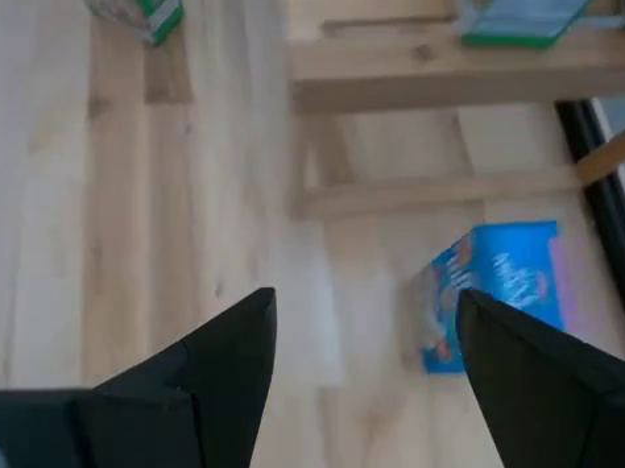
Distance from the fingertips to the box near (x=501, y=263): 122 mm.
